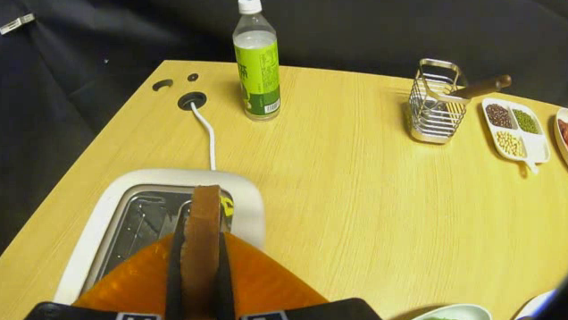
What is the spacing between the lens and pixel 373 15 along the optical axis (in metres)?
0.48

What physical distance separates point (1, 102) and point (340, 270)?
31.71 inches

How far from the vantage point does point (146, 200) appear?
0.630 feet

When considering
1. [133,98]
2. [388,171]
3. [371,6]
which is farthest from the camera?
[133,98]

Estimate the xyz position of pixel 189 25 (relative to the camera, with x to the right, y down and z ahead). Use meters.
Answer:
(-0.196, -0.341, 0.558)

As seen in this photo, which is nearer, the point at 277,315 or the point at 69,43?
the point at 277,315

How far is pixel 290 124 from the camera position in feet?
1.57

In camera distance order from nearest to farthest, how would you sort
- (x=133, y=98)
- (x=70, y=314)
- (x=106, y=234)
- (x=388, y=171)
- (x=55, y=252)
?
(x=70, y=314), (x=106, y=234), (x=55, y=252), (x=388, y=171), (x=133, y=98)

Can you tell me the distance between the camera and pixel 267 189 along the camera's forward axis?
0.39 meters

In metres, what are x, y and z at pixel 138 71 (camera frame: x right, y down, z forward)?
(-0.384, -0.273, 0.682)

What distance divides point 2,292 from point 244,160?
424mm

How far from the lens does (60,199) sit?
0.34 meters

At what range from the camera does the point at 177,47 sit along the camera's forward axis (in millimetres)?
616

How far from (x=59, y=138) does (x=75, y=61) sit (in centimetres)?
26.8

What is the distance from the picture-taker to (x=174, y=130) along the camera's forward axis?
1.535 ft

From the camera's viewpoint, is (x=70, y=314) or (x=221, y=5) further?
(x=221, y=5)

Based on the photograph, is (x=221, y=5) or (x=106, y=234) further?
(x=221, y=5)

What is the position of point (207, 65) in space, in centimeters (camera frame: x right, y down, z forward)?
(-16.9, -24.7, 62.1)

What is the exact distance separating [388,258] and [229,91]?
0.43 metres

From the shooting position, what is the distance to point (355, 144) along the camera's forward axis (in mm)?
444

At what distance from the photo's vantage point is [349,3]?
46.7 cm

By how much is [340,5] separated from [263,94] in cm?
25.8

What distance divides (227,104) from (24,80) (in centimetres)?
56.0
